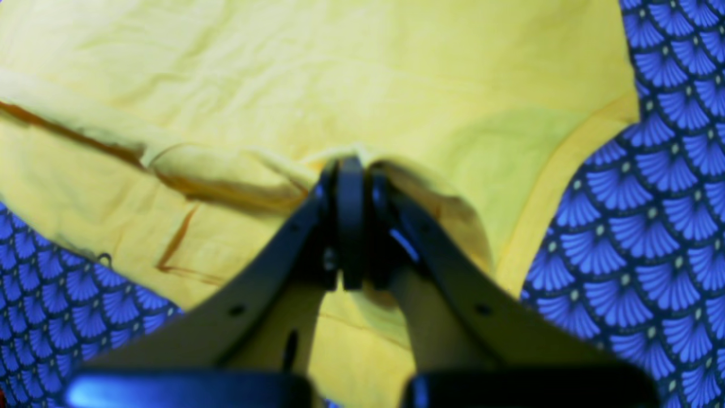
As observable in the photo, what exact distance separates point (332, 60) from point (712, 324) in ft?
0.90

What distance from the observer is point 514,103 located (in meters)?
0.20

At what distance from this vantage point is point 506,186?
0.18 m

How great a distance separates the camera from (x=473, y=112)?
0.20 meters

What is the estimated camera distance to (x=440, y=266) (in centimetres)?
7.1

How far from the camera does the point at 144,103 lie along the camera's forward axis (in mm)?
246

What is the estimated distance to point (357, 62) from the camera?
0.22 m

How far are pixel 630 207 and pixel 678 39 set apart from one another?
0.359 ft

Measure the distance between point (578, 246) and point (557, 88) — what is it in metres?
0.10

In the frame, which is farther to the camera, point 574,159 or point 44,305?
point 44,305

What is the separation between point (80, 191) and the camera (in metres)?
0.24

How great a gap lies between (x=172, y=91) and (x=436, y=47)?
20.4 centimetres

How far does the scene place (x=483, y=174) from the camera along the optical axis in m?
0.19

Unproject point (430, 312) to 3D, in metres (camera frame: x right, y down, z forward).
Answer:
(0.016, 0.025, 0.073)

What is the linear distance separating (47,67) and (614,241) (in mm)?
458

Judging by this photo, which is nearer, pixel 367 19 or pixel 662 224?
pixel 662 224

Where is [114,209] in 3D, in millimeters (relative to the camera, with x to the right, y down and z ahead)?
(-188, 4, 232)

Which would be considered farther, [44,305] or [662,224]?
[44,305]

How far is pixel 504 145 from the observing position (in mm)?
191

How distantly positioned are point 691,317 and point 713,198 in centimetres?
6.6

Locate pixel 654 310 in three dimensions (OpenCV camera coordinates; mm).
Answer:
(157, 57, 165)
